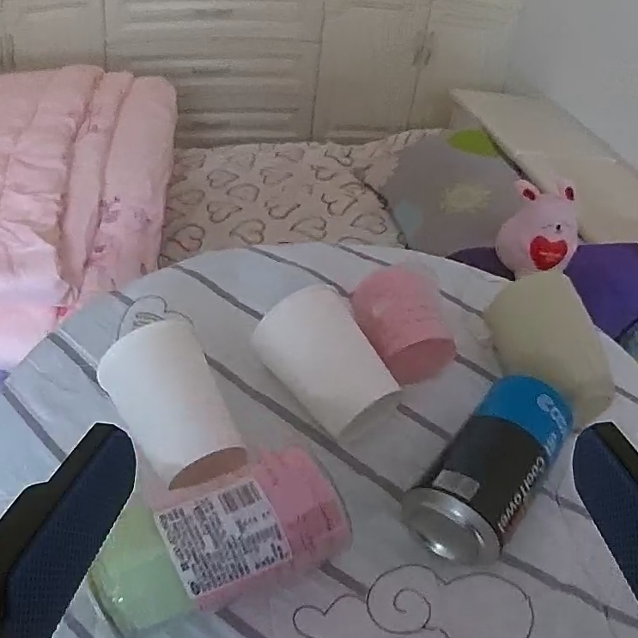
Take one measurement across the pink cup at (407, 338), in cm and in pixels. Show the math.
Physical size ≈ 8.5 cm
Edges: (386, 268), (420, 381)
Apparent size = √((420 − 386)² + (381 − 268)²) = 118 px
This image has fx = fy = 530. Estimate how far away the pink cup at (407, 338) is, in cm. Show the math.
Distance from the camera = focal length × physical size / apparent size = 530 × 8.5 / 118 = 38.2 cm
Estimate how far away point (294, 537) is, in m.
0.227
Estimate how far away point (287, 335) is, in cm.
32.4
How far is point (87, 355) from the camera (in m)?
0.354
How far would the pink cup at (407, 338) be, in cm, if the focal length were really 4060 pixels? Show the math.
Distance from the camera = focal length × physical size / apparent size = 4060 × 8.5 / 118 = 292.5 cm
